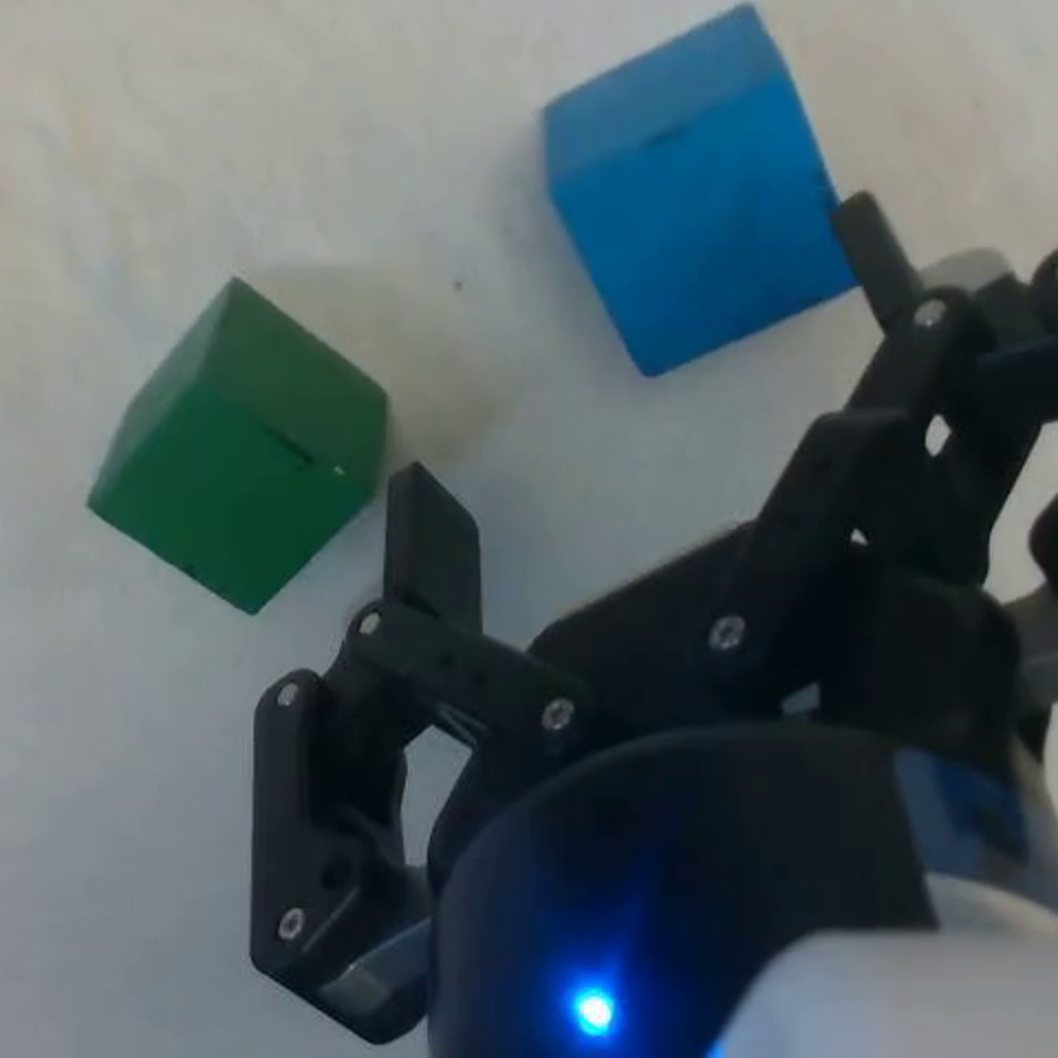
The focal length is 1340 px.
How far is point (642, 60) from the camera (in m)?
0.290
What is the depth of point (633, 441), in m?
0.351
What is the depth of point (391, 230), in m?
0.320
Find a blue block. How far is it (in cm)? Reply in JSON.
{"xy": [693, 192], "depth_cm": 26.1}
